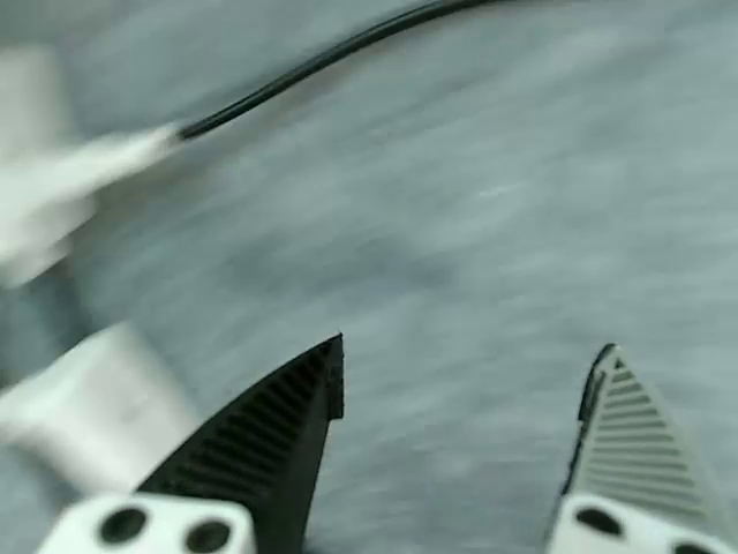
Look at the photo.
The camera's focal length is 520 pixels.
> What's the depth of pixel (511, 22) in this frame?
12.9 cm
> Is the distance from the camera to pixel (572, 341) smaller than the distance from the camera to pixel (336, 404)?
nope
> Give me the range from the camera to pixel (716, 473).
16.4 cm
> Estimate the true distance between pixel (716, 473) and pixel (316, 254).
14.3 cm
